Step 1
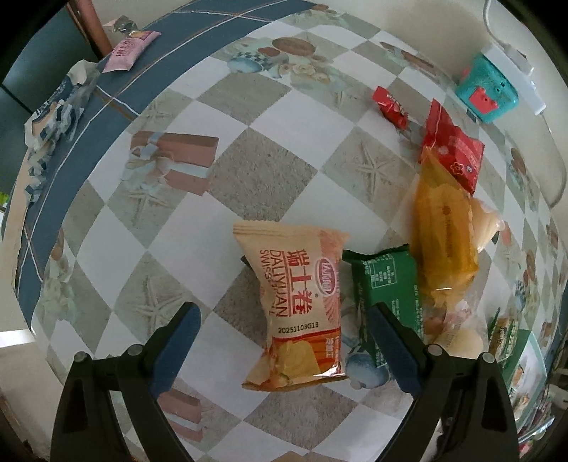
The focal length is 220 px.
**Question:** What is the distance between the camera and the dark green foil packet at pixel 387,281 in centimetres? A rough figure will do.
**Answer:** 12 cm or so.

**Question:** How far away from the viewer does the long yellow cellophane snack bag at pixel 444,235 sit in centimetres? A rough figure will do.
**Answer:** Around 11 cm.

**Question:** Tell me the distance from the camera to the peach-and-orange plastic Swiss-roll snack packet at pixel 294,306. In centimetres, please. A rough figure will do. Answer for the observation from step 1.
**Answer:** Maybe 10 cm.

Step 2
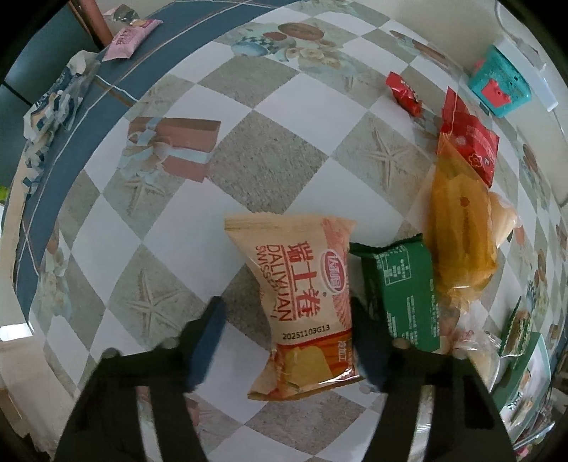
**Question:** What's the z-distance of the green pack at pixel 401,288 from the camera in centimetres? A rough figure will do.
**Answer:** Roughly 10 cm from the viewpoint.

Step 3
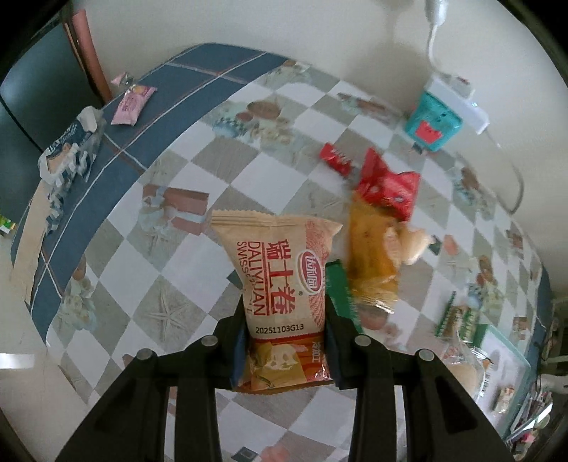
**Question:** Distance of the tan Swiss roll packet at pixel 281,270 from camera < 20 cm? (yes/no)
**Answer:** yes

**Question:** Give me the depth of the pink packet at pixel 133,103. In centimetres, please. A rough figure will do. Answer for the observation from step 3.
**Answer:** Maybe 23 cm.

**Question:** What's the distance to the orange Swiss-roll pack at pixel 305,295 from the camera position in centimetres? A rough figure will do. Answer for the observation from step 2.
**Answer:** Depth: 9 cm.

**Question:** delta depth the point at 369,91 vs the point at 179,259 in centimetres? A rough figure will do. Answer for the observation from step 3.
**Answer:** 11 cm more distance.

